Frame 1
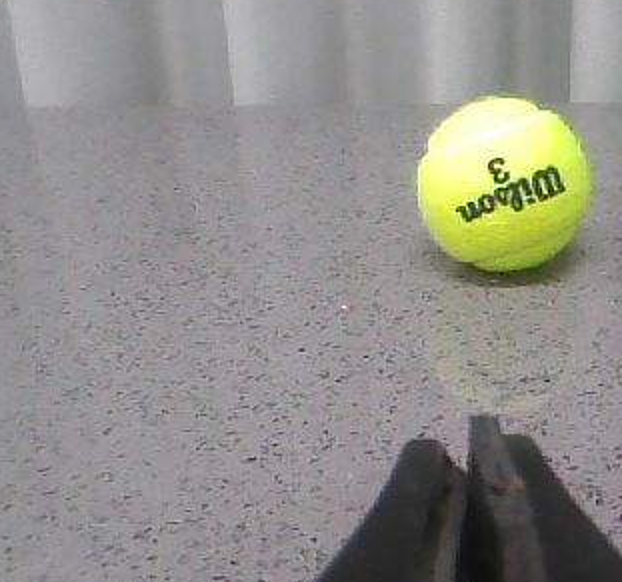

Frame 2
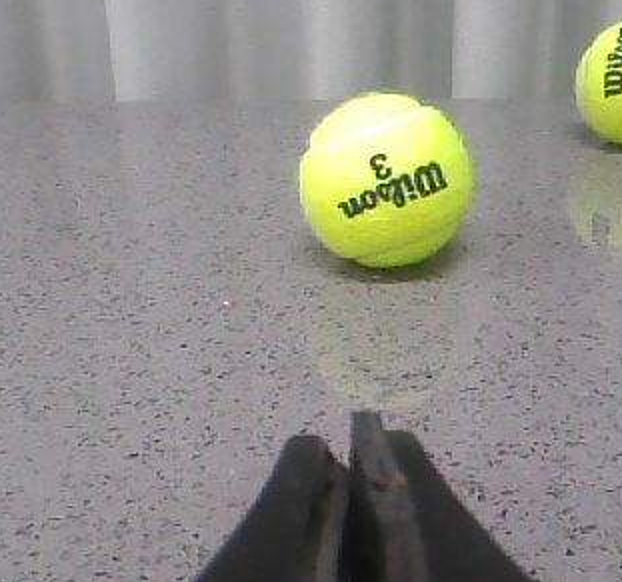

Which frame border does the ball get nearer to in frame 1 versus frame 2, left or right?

Right

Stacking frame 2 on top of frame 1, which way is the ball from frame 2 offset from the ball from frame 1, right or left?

Left

